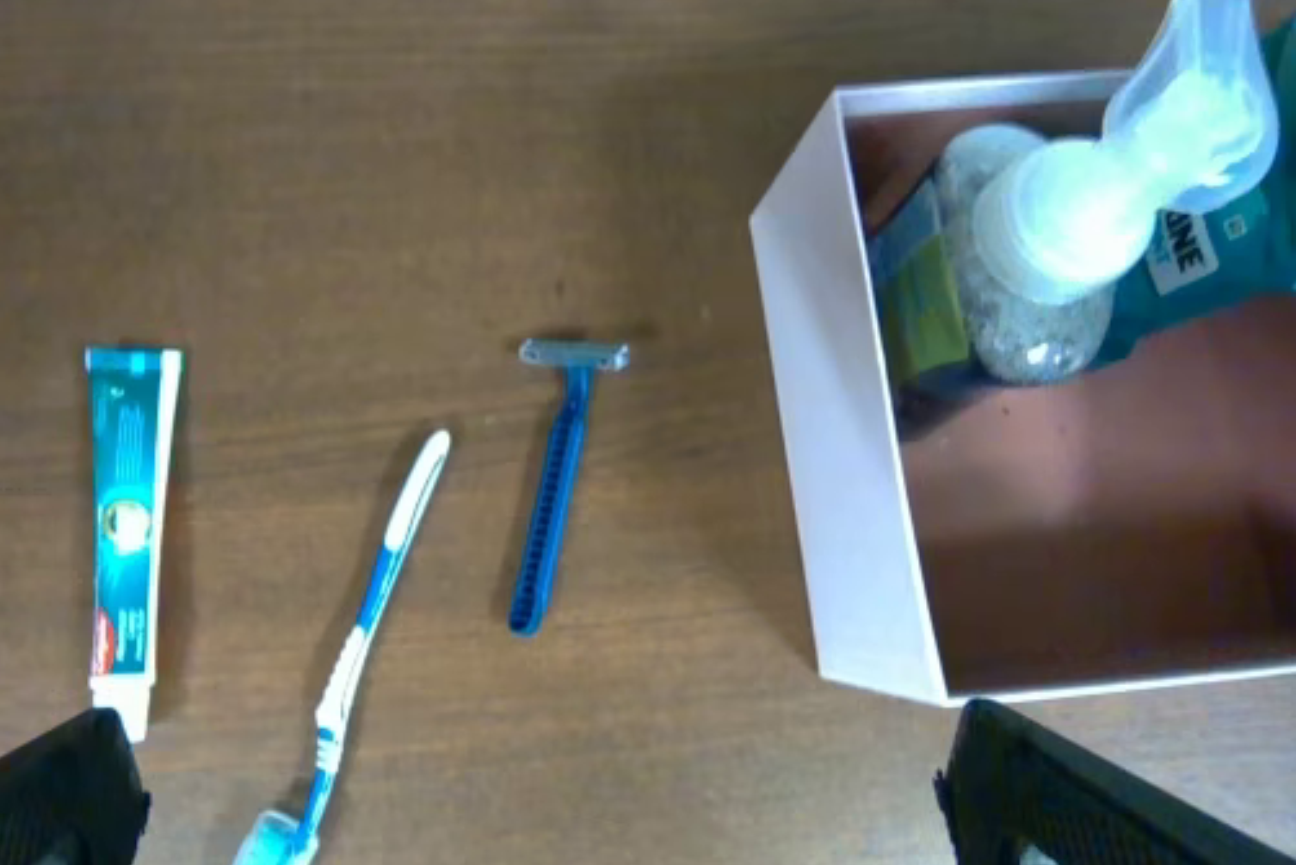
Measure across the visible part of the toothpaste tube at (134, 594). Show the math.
Actual size ≈ 14.5 cm
Edge pixels: (134, 349), (134, 742)
Size in the image = 742 - 349 = 393 px
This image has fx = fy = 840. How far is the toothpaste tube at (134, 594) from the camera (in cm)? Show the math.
Depth = focal length * actual size / size in the image = 840 * 14.5 / 393 = 31.0 cm
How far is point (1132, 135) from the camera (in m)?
0.189
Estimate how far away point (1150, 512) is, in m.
0.340
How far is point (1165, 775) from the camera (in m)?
0.322
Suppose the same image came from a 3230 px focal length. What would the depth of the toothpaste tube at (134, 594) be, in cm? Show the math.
Depth = focal length * actual size / size in the image = 3230 * 14.5 / 393 = 119.2 cm
